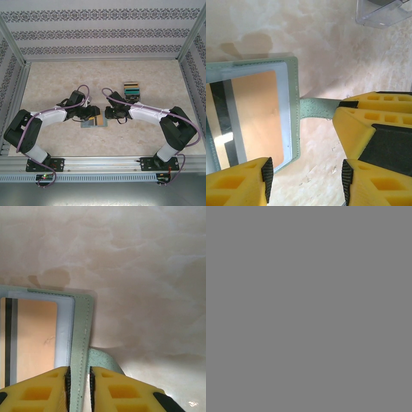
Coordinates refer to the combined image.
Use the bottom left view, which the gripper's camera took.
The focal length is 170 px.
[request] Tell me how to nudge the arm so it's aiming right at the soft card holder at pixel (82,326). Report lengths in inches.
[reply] 0.1 inches right, then 0.1 inches up
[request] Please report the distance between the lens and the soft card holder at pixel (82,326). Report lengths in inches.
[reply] About 5.3 inches
